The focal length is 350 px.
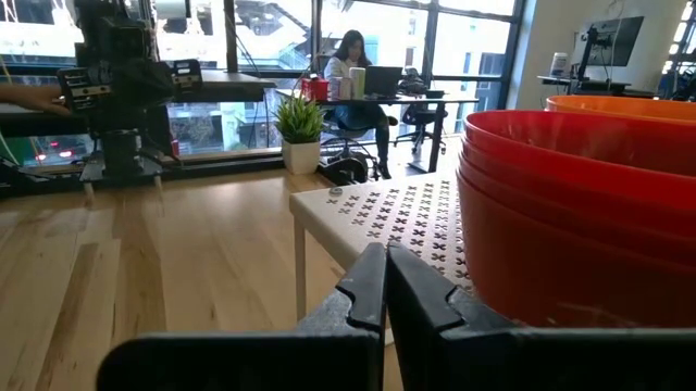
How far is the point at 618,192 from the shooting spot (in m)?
0.088

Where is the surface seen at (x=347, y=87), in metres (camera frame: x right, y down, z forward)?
(-0.049, -0.791, 2.551)

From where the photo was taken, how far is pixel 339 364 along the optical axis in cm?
3.4

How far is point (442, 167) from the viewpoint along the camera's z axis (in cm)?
373.5

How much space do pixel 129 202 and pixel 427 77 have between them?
176.84 inches

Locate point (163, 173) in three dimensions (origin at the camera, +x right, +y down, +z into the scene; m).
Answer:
(-0.372, -0.045, 0.681)

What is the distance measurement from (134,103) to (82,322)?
0.294 m

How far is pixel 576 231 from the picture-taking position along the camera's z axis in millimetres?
96

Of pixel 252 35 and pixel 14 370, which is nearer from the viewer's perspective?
pixel 14 370

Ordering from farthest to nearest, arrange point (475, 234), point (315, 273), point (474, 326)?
point (315, 273)
point (475, 234)
point (474, 326)

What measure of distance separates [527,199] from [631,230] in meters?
0.026

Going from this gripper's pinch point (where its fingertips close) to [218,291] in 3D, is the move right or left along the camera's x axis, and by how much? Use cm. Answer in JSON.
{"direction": "left", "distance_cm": 15.7}

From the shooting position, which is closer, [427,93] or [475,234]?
[475,234]

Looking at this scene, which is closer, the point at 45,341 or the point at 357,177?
the point at 45,341

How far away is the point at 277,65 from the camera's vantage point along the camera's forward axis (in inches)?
140.75

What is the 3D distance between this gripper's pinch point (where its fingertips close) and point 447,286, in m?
0.035

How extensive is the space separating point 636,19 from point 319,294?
11.979 feet

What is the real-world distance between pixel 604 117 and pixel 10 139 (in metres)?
1.303

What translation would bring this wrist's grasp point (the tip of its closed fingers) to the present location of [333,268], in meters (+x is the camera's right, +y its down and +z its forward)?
(-0.036, 0.070, 0.320)

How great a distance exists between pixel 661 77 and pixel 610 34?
1.741 feet

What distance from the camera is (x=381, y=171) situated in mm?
3351

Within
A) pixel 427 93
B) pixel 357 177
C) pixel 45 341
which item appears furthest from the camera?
pixel 427 93

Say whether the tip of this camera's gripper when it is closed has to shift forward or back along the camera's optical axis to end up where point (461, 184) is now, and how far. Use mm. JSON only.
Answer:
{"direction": "forward", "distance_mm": 24}

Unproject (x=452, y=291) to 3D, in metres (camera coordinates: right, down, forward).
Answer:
(0.020, 0.020, 0.073)

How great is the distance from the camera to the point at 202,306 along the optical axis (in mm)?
351

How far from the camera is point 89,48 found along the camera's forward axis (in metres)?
0.499

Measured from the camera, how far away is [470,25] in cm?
466.8
